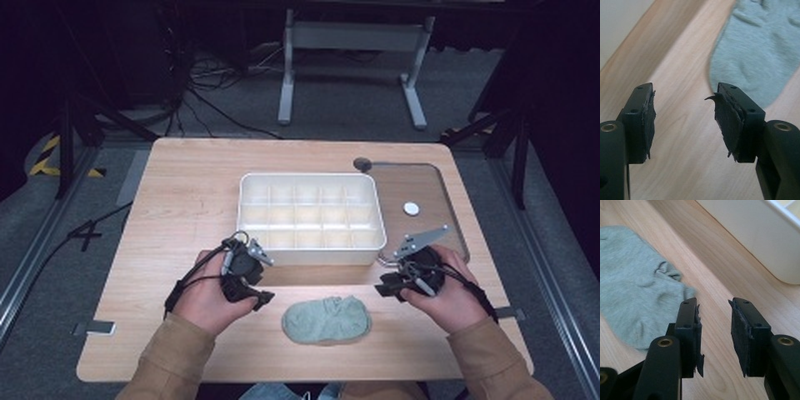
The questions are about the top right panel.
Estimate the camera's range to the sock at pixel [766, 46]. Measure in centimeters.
19.9 cm
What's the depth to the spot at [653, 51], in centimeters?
17.5 cm
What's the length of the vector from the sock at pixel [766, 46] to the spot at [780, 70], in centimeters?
2.9 cm
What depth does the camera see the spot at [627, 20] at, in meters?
0.147 m
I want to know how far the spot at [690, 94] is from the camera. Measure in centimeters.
17.6 cm
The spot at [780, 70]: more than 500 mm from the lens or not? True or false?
false
